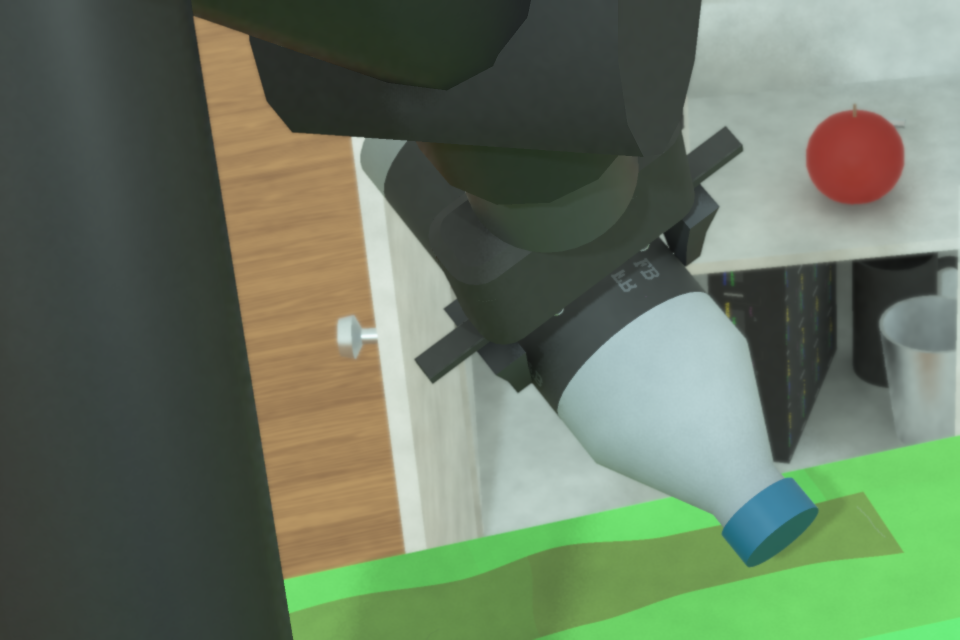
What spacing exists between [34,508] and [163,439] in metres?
0.03

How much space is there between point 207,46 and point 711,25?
1.54 meters

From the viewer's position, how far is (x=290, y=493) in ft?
7.86

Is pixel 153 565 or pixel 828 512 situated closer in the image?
pixel 153 565

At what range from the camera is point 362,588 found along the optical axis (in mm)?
863

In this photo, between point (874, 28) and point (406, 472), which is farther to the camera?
point (874, 28)

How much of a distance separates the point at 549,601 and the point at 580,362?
11.4cm

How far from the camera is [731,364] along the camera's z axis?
773mm

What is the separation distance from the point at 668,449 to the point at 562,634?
9.9 centimetres

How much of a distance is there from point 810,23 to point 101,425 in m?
1.59

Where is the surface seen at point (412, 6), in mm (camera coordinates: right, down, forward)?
(-14, -65, 492)

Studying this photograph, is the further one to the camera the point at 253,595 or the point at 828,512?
the point at 828,512

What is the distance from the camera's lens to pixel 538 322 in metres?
0.73

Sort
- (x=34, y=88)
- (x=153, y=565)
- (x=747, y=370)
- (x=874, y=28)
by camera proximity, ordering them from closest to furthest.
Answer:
1. (x=34, y=88)
2. (x=153, y=565)
3. (x=747, y=370)
4. (x=874, y=28)

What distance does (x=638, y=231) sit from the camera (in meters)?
0.73

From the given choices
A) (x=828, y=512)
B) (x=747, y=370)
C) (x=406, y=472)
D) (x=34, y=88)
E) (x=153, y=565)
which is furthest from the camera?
(x=406, y=472)

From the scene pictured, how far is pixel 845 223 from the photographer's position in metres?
1.78

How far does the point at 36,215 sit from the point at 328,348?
224.0 cm

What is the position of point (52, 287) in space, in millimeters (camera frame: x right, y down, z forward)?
(-72, -6, 400)

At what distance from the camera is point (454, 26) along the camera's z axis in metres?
0.51

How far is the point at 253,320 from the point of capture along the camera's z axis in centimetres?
269.8

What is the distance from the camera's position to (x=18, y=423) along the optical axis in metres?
0.41

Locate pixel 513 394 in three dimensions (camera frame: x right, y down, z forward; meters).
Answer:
(0.029, 0.065, 2.059)
